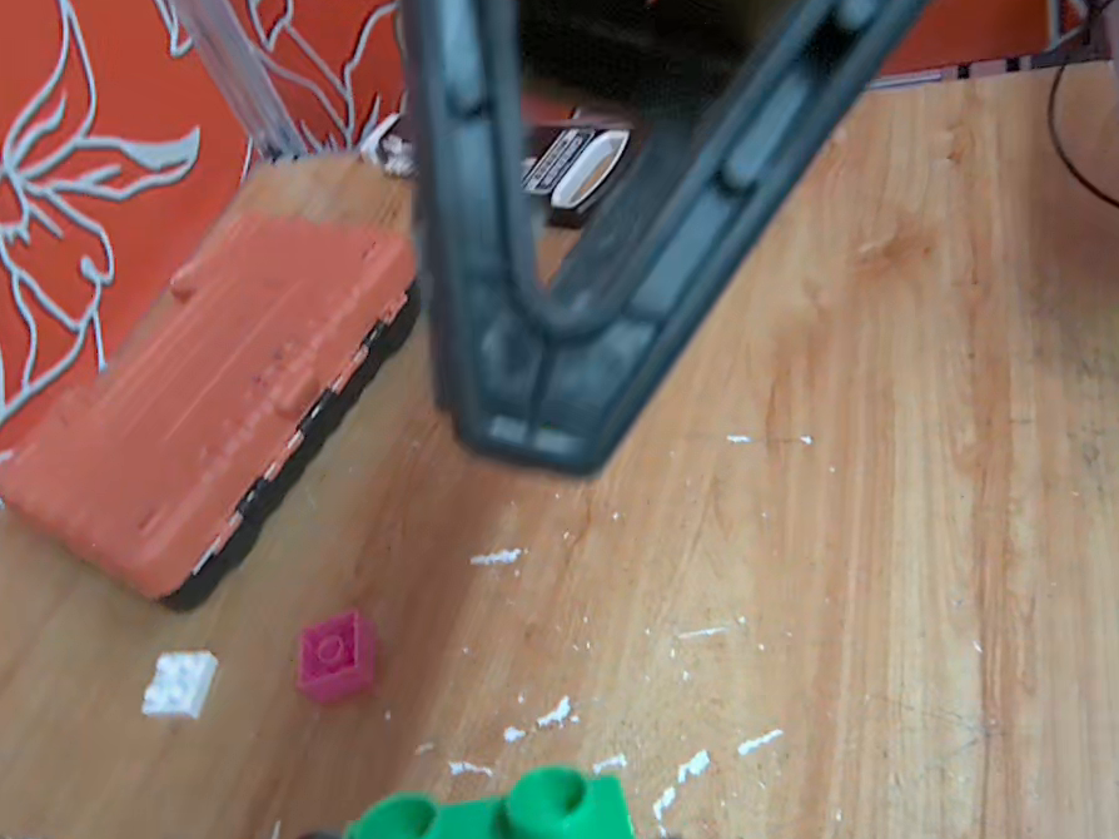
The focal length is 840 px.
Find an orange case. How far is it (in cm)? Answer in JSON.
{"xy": [150, 447], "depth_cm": 51.2}
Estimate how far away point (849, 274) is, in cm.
48.5
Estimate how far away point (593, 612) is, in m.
0.403
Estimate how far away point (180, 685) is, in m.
0.458
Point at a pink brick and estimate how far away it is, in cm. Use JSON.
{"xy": [334, 645], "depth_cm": 42.4}
